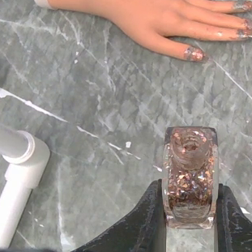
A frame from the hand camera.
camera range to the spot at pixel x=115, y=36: 44.5 cm.
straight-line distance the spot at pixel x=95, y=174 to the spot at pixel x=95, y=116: 6.7 cm.
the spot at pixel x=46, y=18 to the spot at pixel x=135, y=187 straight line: 24.0 cm.
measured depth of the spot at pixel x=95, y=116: 42.0 cm.
